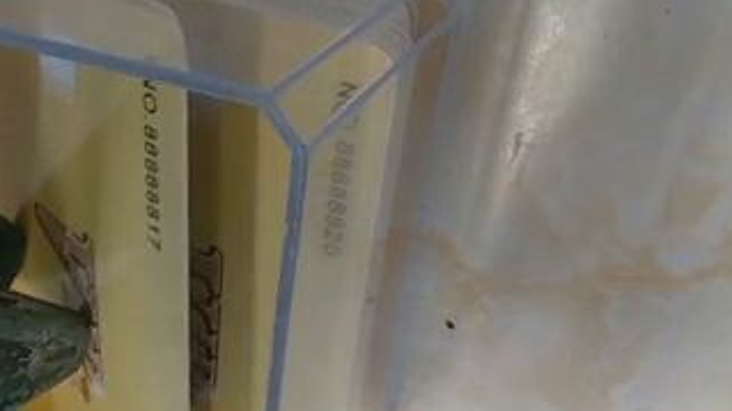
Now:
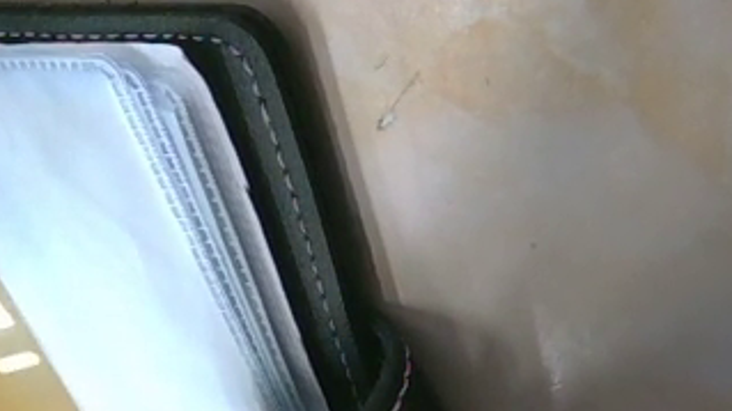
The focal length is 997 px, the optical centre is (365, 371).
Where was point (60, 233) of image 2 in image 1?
out of view
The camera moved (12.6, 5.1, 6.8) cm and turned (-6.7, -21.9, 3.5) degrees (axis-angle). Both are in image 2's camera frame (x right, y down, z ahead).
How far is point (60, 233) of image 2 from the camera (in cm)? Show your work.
Same point in image 1: out of view, so can't triangulate
Depth ≈ 14.8 cm
